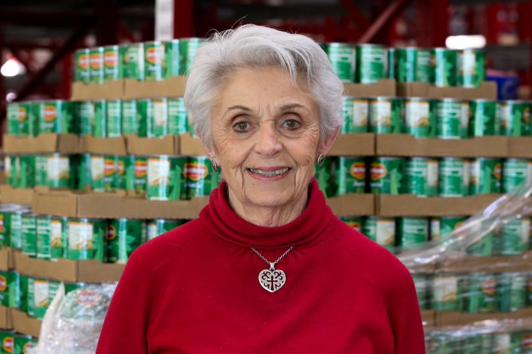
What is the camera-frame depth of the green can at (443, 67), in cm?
322.1
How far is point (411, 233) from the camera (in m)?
3.02
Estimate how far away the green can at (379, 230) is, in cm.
297.7
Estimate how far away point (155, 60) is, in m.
3.09
